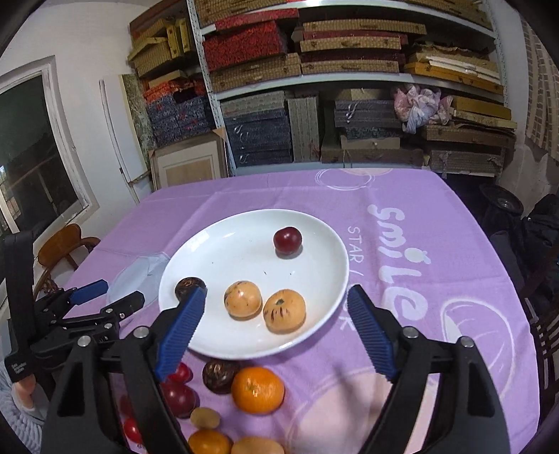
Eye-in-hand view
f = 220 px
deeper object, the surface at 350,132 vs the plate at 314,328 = surface at 350,132
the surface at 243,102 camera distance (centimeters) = 113
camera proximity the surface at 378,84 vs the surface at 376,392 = surface at 376,392
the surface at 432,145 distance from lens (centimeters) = 94
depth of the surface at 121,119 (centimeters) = 108
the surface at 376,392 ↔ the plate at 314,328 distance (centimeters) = 9
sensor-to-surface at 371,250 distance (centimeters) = 30
